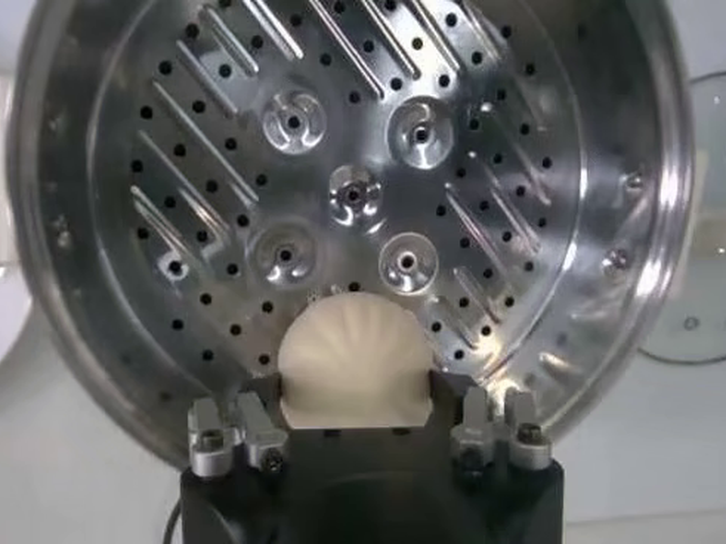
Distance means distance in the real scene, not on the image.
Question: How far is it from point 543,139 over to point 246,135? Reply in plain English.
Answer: The distance from point 543,139 to point 246,135 is 0.175 meters.

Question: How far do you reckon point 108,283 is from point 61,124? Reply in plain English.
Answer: Point 108,283 and point 61,124 are 0.083 meters apart.

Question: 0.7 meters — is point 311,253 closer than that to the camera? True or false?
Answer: true

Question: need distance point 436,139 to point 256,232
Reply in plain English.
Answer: The straight-line distance between point 436,139 and point 256,232 is 0.117 meters.

